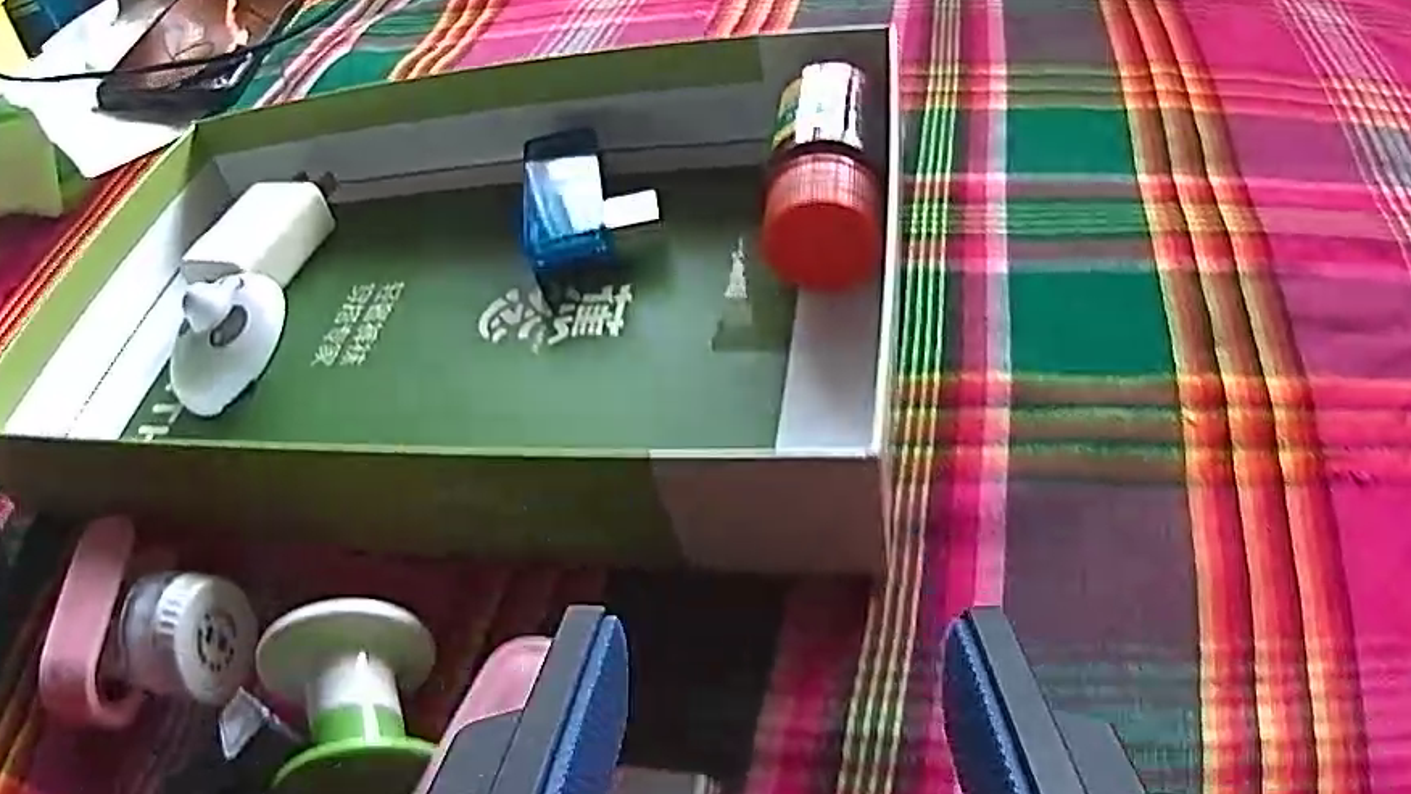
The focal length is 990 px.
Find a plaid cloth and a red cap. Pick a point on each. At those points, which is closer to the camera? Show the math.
Plaid cloth: at (1376, 435), depth ≈ 18.3 cm
Red cap: at (822, 203), depth ≈ 21.3 cm
Comparison: 18.3 < 21.3
Closer: plaid cloth
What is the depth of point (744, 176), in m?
0.272
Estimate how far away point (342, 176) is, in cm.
30.4
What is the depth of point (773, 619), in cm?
17.9
